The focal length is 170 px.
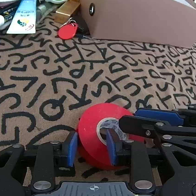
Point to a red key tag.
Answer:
[67,30]

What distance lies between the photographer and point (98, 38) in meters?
0.315

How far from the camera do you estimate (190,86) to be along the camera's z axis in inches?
12.28

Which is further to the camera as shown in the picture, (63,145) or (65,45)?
(65,45)

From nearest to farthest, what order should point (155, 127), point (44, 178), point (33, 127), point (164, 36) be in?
point (44, 178) → point (155, 127) → point (33, 127) → point (164, 36)

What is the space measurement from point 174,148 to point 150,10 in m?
0.282

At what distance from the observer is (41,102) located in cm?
19.2

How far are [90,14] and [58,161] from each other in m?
0.284

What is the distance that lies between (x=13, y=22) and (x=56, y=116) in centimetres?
17.8

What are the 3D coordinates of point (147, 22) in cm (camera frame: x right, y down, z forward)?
(9.9, -15.0, 31.1)

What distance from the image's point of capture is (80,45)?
28.7 centimetres

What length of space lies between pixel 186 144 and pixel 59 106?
143 millimetres

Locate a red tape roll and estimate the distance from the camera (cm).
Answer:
(91,133), 15.6 cm

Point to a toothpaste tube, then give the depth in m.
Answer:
(23, 15), 0.252 m

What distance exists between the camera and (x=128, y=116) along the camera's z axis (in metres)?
0.155

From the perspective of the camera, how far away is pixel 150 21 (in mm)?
312

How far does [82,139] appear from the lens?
148 millimetres

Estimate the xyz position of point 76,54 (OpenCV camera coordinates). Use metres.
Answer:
(-0.034, -0.069, 0.265)

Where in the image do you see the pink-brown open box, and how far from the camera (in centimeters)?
(136, 13), 28.7 centimeters

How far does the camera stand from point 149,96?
0.251 metres

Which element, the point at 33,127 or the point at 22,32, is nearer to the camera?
the point at 33,127
